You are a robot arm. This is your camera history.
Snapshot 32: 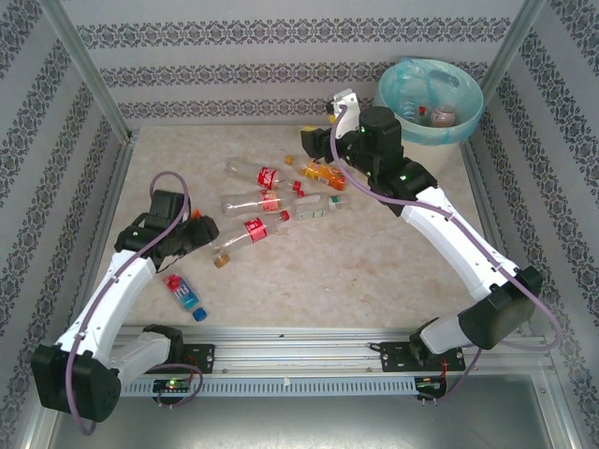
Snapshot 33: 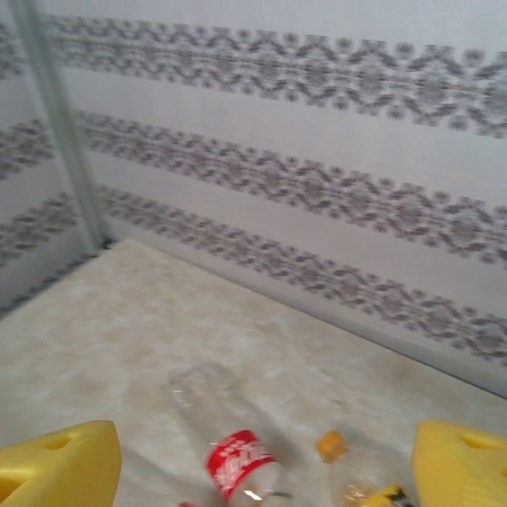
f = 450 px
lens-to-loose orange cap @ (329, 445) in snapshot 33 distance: 0.452 m.
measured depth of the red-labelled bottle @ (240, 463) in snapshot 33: 0.421 m.
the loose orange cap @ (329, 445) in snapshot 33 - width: 0.030 m.
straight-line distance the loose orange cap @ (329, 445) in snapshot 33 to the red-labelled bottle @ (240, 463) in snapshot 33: 0.095 m.
